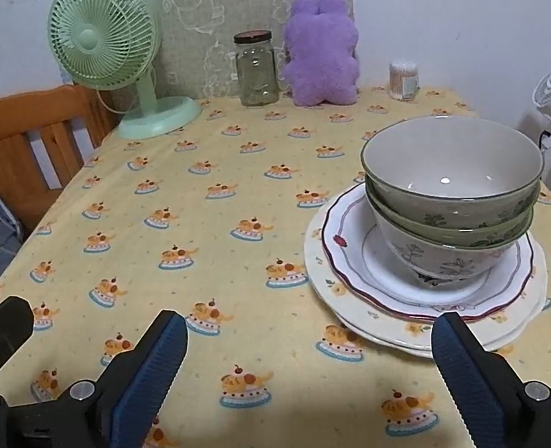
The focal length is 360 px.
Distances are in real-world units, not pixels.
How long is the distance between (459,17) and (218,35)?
0.518 metres

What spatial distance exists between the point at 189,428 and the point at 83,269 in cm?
23.1

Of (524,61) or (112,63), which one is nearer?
(112,63)

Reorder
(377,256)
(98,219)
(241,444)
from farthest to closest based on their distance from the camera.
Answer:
1. (98,219)
2. (377,256)
3. (241,444)

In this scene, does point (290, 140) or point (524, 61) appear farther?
point (524, 61)

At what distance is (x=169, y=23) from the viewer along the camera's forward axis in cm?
65.0

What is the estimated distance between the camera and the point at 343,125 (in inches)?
22.21

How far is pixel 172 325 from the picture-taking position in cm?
10.5

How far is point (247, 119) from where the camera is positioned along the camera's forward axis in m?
0.621

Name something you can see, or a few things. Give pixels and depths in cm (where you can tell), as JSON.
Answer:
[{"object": "stacked bowls", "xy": [451, 194]}, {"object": "plates", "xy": [428, 287], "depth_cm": 26.2}, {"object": "small container", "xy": [404, 80], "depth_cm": 61.4}]

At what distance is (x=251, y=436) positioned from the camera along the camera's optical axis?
0.211 m

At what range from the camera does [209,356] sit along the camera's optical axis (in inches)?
10.50

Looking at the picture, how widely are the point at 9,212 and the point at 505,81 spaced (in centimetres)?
142.5

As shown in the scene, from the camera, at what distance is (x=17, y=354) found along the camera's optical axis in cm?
27.3

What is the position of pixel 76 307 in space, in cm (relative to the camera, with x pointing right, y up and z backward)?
(-20.3, -8.4, -31.8)

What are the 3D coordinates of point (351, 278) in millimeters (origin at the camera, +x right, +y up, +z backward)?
(54, -39, -251)

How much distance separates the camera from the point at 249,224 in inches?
15.33

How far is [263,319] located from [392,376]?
11.3 cm
